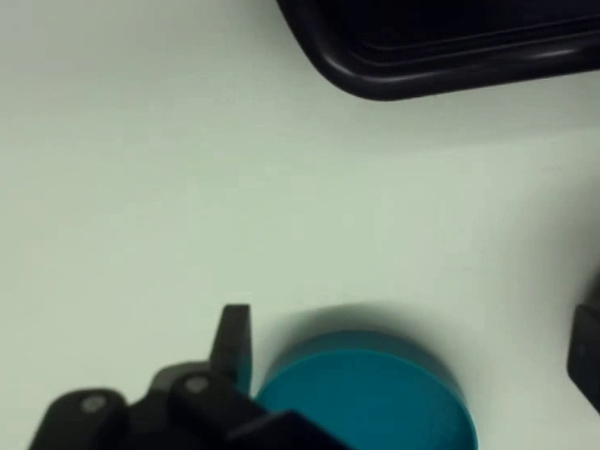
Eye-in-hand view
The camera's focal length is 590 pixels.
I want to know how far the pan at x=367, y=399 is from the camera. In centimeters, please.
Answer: 30.7cm.
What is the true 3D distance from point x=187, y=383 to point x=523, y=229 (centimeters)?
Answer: 20.2cm.
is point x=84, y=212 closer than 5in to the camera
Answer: No.
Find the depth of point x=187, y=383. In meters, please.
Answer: 0.113m.
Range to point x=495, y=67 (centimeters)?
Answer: 22.2cm.
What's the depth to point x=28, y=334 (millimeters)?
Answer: 327mm.
